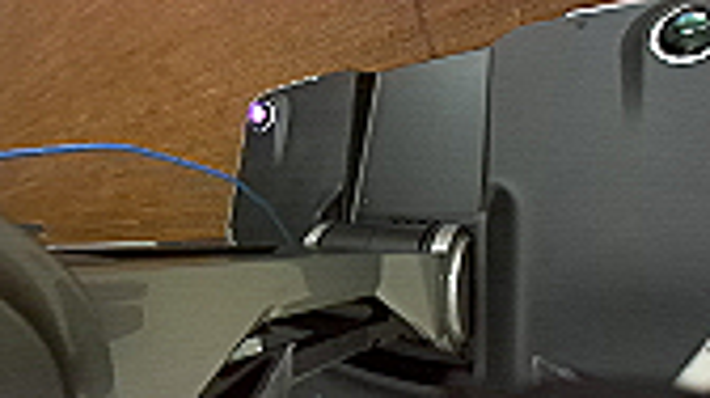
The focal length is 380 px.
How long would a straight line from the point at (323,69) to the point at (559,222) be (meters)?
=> 0.676
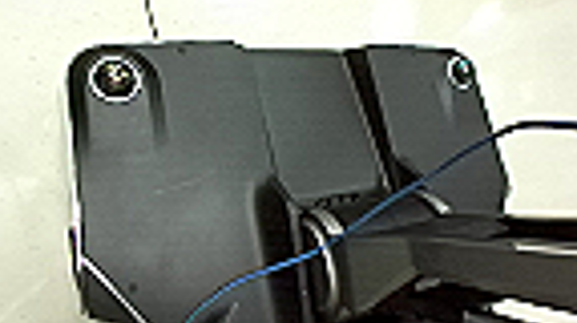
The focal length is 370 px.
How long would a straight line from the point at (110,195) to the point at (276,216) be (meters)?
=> 0.186
